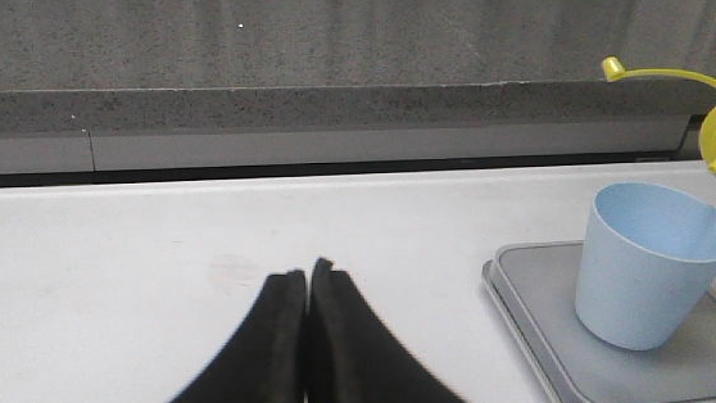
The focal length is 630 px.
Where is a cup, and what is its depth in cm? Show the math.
Location: (634, 227)
Edge pixels: (635, 350), (661, 186)
Span in pixels = √((661 − 635)² + (350 − 186)²) = 166 px
Actual span ≈ 10.0 cm
Distance = focal length × actual span / span in pixels = 630 × 10.0 / 166 = 38.0 cm
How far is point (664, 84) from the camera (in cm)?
59.5
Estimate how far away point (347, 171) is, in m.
0.616
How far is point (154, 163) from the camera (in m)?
0.582
